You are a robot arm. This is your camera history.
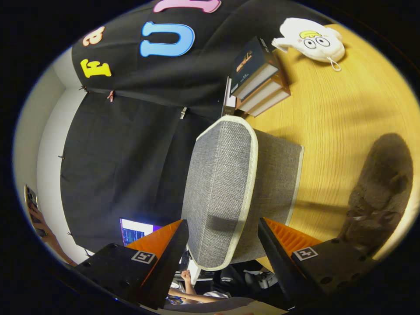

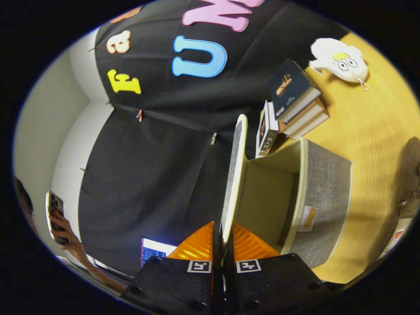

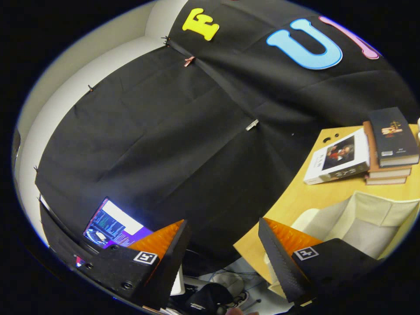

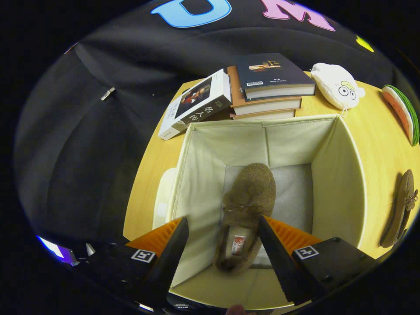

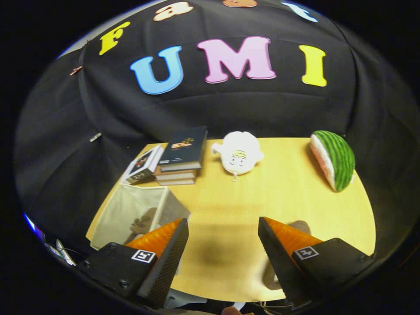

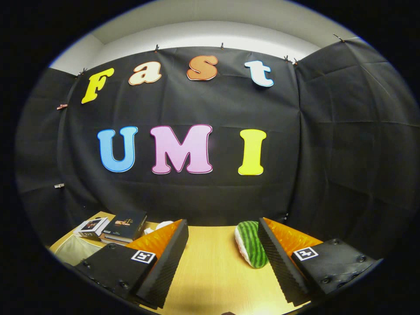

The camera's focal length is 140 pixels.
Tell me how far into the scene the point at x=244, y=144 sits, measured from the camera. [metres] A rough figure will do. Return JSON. {"estimate_m": 0.84}
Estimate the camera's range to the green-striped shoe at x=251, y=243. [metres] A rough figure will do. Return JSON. {"estimate_m": 0.40}
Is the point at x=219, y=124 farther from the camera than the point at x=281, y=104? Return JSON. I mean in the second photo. {"estimate": true}
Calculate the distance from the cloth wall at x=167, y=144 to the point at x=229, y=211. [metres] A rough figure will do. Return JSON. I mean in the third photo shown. {"estimate_m": 0.62}
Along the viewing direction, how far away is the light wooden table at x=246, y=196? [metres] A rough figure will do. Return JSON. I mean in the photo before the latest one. {"estimate_m": 0.43}
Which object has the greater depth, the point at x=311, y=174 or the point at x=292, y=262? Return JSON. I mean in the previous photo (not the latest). {"estimate": "point at x=311, y=174"}
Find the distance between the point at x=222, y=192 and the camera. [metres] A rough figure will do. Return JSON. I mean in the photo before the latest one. {"estimate_m": 0.48}
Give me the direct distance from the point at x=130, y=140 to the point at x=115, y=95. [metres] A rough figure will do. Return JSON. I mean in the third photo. {"estimate_m": 0.42}
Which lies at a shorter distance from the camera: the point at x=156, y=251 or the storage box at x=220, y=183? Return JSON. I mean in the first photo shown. {"estimate": "point at x=156, y=251"}
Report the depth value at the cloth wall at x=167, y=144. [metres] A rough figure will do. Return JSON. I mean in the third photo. {"estimate_m": 0.82}
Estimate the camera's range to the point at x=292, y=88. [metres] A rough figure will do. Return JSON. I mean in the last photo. {"estimate_m": 0.83}
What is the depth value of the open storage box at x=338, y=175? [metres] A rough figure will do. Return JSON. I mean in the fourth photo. {"estimate_m": 0.12}
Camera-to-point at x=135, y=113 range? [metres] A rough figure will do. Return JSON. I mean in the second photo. {"estimate_m": 1.17}
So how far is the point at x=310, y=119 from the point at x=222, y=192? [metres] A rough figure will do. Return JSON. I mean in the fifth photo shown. {"estimate_m": 0.70}
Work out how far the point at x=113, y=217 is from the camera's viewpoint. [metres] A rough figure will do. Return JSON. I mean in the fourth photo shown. {"estimate_m": 0.60}
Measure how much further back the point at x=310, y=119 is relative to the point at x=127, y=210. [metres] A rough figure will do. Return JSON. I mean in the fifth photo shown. {"estimate_m": 0.29}
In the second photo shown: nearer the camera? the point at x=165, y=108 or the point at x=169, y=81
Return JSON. {"estimate": "point at x=169, y=81"}
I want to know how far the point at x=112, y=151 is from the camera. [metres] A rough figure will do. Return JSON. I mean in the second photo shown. {"estimate_m": 1.06}
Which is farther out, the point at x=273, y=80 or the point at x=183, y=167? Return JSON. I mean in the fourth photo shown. {"estimate": "point at x=273, y=80"}
